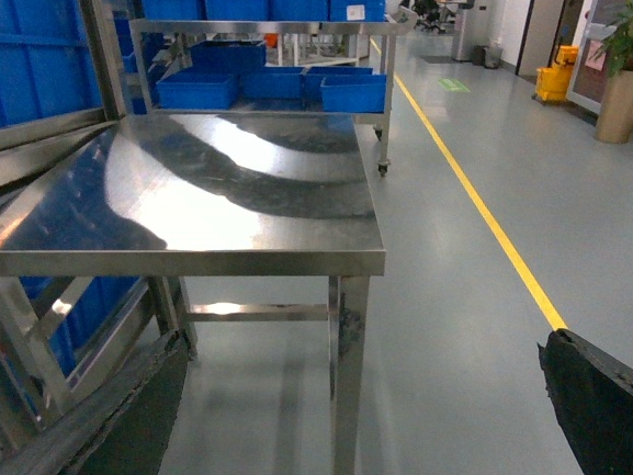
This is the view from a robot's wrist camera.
- which is deeper the spot at (253, 166) or the spot at (154, 357)
- The spot at (253, 166)
- Next: depth of the spot at (343, 438) minus depth of the spot at (312, 241). (in meters)
- 0.19 m
- What distance is there between the spot at (63, 460) and the spot at (621, 465), in meters?
- 0.09 m
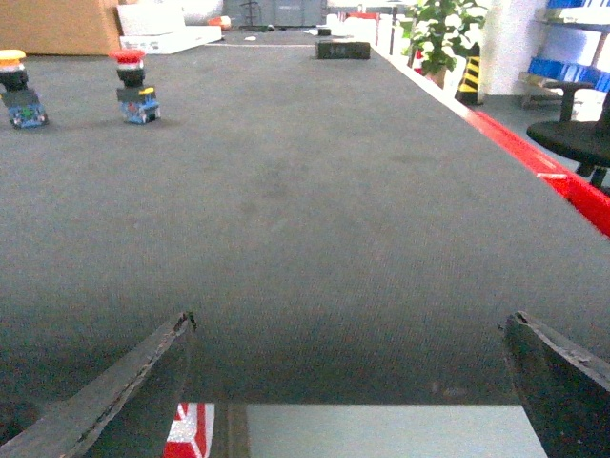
- which is deeper the spot at (70, 85) or the spot at (520, 375)
- The spot at (70, 85)
- Next: depth of the spot at (313, 219) minus depth of the spot at (388, 324). (in meters)
- 0.06 m
- What distance is there between the spot at (103, 28) and the spot at (388, 324), in meters?
- 1.20 m
